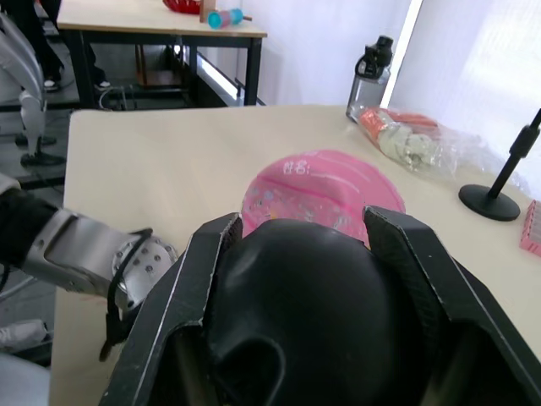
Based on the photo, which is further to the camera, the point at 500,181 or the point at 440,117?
the point at 440,117

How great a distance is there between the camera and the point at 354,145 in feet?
2.443

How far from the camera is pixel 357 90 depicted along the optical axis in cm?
81.5

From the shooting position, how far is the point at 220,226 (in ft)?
0.263

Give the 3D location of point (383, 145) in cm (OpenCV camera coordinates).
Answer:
(23.5, -11.7, 69.8)

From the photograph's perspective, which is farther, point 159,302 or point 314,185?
point 314,185

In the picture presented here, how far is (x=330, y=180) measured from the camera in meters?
0.288

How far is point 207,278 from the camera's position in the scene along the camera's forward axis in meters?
0.064

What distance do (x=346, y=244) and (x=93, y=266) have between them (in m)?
0.260

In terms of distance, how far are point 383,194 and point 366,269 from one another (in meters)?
0.242

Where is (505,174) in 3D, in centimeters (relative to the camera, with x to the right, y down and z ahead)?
(40.3, -4.6, 56.5)

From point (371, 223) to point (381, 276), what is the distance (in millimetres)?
23

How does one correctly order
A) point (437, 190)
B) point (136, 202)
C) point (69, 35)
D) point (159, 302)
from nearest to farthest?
1. point (159, 302)
2. point (136, 202)
3. point (437, 190)
4. point (69, 35)

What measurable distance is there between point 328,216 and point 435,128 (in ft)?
1.951

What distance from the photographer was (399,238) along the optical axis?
0.072 metres

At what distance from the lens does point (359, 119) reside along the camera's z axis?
2.546 feet

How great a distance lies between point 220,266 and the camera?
7.0 cm

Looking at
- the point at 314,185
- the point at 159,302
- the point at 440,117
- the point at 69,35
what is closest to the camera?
the point at 159,302

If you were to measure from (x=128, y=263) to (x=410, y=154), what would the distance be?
0.578m

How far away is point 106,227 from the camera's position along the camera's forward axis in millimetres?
290

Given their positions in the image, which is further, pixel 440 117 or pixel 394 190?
pixel 440 117

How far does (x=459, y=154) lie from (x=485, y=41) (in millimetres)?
323

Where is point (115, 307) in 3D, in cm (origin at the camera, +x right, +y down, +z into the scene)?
(-12.6, 8.5, 26.1)
